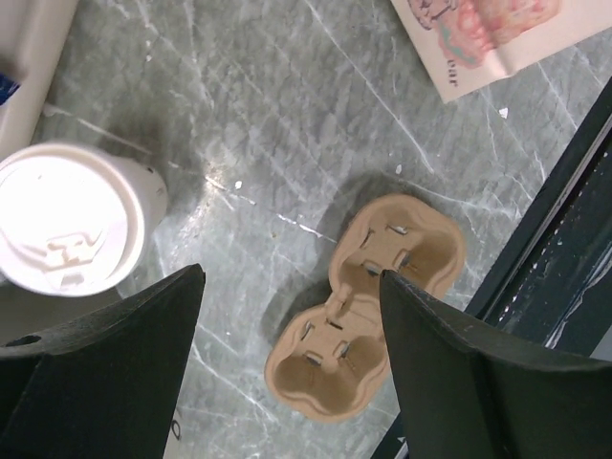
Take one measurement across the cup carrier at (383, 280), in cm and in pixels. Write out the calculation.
True span ≈ 21.3 cm
Edges: (299, 411), (430, 208)
Span in the image = √((430 - 299)² + (411 - 208)²) = 242 px
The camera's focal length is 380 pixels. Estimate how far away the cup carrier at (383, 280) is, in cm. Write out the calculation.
Depth = focal length × true span / span in the image = 380 × 21.3 / 242 = 33.4 cm
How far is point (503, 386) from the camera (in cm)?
5.8
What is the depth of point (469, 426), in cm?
7.0
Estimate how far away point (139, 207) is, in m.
0.214
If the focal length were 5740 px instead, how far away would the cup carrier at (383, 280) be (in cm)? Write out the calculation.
Depth = focal length × true span / span in the image = 5740 × 21.3 / 242 = 505.2 cm
